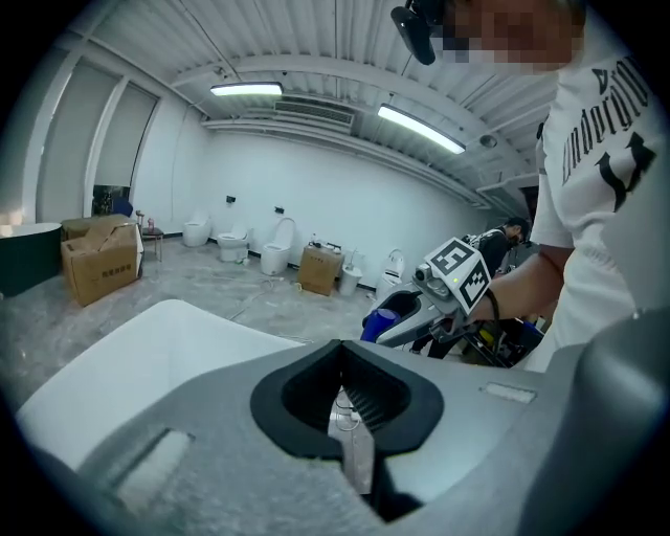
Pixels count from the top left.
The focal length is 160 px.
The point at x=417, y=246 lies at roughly 10.4 feet from the camera.
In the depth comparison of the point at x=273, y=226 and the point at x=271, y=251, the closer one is the point at x=271, y=251.
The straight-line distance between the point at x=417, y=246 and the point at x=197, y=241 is 15.0 feet.
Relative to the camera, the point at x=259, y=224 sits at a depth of 9.9 feet.
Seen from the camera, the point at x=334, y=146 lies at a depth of 8.6 feet.
